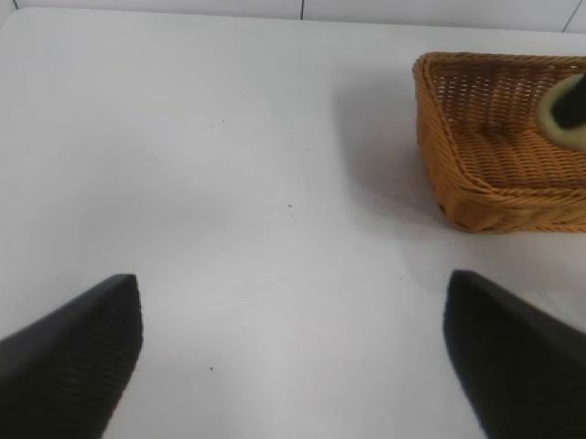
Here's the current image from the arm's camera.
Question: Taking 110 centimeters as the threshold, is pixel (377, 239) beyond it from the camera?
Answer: nope

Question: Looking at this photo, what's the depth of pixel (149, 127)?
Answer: approximately 50.8 centimeters

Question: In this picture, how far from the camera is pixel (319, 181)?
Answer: approximately 47.8 centimeters

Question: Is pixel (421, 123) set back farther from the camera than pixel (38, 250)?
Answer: yep

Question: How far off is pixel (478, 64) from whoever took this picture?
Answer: approximately 48.8 centimeters

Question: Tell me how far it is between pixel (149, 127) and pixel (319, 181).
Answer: approximately 19.2 centimeters

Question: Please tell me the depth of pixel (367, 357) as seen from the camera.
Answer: approximately 36.4 centimeters

